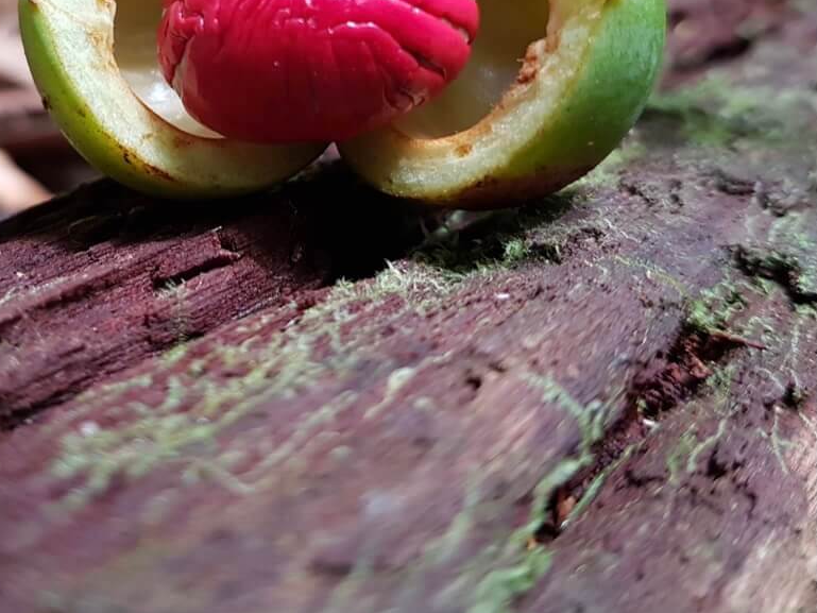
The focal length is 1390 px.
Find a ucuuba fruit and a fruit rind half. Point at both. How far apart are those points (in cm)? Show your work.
Ucuuba fruit: pixel (428, 149), depth ≈ 13.3 cm
Fruit rind half: pixel (573, 47), depth ≈ 12.7 cm
Offset across the image ≈ 1.6 cm
Depth offset = 13.3 − 12.7 = 0.6 cm
Straight-line distance = √(offset across the image² + depth offset²) = √(1.6² + 0.6²) = 1.7 cm
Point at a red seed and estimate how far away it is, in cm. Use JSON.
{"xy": [318, 19], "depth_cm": 12.4}
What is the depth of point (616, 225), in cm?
13.2
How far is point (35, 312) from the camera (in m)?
0.118
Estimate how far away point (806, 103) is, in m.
0.167
